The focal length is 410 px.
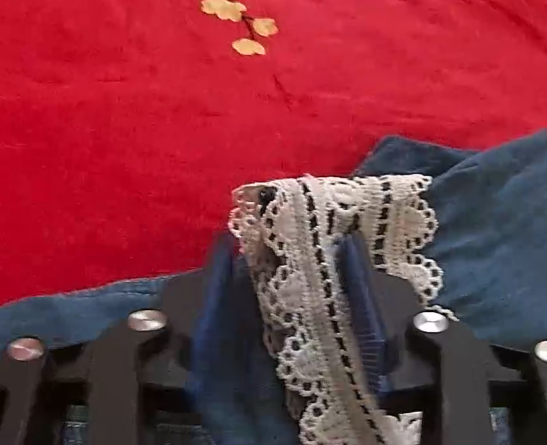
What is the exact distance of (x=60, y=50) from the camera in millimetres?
163

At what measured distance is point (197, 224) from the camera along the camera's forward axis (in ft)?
0.474

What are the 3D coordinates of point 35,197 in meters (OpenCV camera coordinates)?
(-0.088, -0.006, 0.133)

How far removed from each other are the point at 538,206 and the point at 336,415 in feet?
0.422

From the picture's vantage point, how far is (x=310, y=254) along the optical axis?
0.108 m

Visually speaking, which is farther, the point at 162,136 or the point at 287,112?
the point at 287,112

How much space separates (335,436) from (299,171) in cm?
10.3

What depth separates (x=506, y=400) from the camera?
67 mm

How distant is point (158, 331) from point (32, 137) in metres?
0.113

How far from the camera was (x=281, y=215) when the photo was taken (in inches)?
4.27

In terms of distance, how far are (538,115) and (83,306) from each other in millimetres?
285

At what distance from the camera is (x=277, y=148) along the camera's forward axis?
6.55 inches

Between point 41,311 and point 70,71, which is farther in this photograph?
point 70,71

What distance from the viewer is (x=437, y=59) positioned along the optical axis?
0.230 meters

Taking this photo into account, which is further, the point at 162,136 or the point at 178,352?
the point at 162,136

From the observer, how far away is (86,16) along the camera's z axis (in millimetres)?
174

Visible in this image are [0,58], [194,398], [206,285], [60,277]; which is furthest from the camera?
[0,58]

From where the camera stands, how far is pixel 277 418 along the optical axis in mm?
105

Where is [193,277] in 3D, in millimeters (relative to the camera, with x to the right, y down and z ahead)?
(-19, 14, 96)

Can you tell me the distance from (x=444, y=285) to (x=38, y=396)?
0.428ft

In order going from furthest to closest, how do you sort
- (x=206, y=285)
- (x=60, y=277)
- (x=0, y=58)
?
(x=0, y=58) → (x=60, y=277) → (x=206, y=285)

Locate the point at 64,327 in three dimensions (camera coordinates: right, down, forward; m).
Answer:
(-0.059, 0.032, 0.104)

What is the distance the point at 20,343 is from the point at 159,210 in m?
0.080
